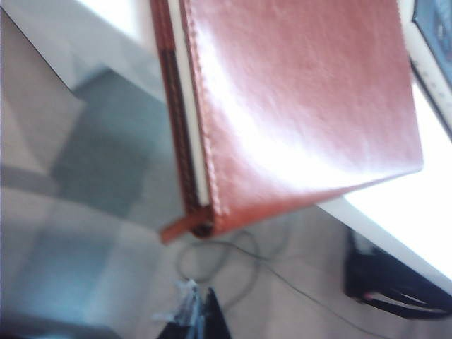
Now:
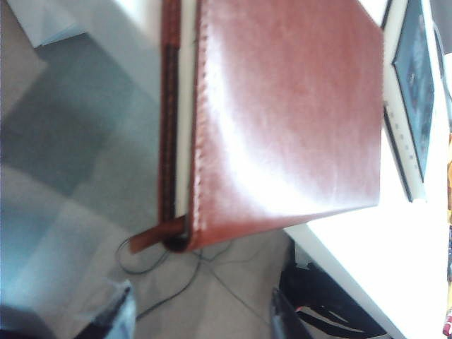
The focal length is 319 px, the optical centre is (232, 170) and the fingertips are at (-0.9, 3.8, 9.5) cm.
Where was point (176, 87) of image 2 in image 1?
[179, 87]
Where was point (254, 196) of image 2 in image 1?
[275, 176]
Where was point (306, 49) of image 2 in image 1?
[306, 23]
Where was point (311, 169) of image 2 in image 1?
[336, 141]
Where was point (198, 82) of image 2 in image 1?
[196, 76]
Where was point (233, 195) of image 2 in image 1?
[252, 177]
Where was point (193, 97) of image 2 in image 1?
[193, 91]
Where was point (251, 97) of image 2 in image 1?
[254, 81]
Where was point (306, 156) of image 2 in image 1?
[327, 129]
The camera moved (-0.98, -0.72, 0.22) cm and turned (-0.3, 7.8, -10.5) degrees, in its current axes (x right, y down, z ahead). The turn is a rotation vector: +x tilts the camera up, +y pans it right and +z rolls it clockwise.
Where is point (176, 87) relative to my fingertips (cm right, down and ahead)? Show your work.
In image 1: (179, 87)
Lens distortion: small
Corrected for the turn = (179, 87) rotated by (0.3, -7.8, 10.5) degrees = (150, 70)
Parallax in x = 150 − 176 = -26 px
Pixels from centre = 150 − 232 = -82 px
Depth = (focal length × move right − pixels from centre × move ahead) ÷ parallax = (319 × (-0.98) − (-82) × 0.22) ÷ (-26) = (-312.62 − (-18.04)) ÷ (-26) = -294.58 ÷ (-26) = 11.3 cm
Right of the camera = (x − centre x) × depth ÷ focal length = (176 − 232) × 11.3 ÷ 319 = -2.0 cm
Down from the camera = (y − centre y) × depth ÷ focal length = (87 − 170) × 11.3 ÷ 319 = -2.9 cm
From the fingertips = (right, down, depth) − fingertips = (-2.0, -2.9, 11.3) − (-0.9, 3.8, 9.5) = (-1.1, -6.7, 1.8) cm
Would the fingertips close on that exact spot? no
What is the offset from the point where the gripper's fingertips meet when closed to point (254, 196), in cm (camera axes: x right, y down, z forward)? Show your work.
In image 1: (275, 176)
Lens distortion: small
Corrected for the turn = (275, 176) rotated by (0.3, -7.8, 10.5) degrees = (230, 178)
Parallax in x = 230 − 254 = -24 px
Pixels from centre = 230 − 232 = -2 px
Depth = (focal length × move right − pixels from centre × move ahead) ÷ parallax = (319 × (-0.98) − (-2) × 0.22) ÷ (-24) = (-312.62 − (-0.44)) ÷ (-24) = -312.18 ÷ (-24) = 13.0 cm
Right of the camera = (x − centre x) × depth ÷ focal length = (254 − 232) × 13.0 ÷ 319 = 0.9 cm
Down from the camera = (y − centre y) × depth ÷ focal length = (196 − 170) × 13.0 ÷ 319 = 1.1 cm
From the fingertips = (right, down, depth) − fingertips = (0.9, 1.1, 13.0) − (-0.9, 3.8, 9.5) = (1.8, -2.7, 3.5) cm
Would the fingertips close on that exact spot? no
